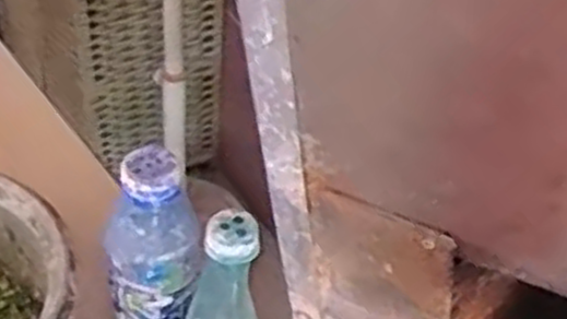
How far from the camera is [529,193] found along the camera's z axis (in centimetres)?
39.3

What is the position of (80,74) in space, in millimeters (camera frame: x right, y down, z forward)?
(-385, -160, 1603)

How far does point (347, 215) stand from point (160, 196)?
139 millimetres

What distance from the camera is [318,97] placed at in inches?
17.02

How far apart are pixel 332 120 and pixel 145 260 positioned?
0.210m

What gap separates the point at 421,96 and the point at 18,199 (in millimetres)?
392

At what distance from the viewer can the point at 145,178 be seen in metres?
0.561

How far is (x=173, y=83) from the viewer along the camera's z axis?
4.509ft

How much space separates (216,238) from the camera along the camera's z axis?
51.0 centimetres

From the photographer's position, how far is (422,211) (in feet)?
1.480

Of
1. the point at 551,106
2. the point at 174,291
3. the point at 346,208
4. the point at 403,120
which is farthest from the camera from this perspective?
the point at 174,291

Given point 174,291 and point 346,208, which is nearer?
point 346,208

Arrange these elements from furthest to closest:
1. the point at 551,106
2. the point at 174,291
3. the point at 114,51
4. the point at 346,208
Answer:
the point at 114,51 → the point at 174,291 → the point at 346,208 → the point at 551,106

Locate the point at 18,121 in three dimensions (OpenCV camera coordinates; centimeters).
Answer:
(-35.4, -5.0, 112.2)

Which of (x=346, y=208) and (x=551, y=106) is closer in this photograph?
(x=551, y=106)

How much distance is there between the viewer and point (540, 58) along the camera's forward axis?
0.346 metres

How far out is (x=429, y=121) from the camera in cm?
40.4

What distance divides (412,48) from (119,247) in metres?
0.294

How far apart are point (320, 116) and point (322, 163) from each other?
0.036m

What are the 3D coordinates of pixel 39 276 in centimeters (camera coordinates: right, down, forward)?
(-20.0, 9.6, 68.9)

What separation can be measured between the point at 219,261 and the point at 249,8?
0.572ft

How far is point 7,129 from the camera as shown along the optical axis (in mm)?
1120
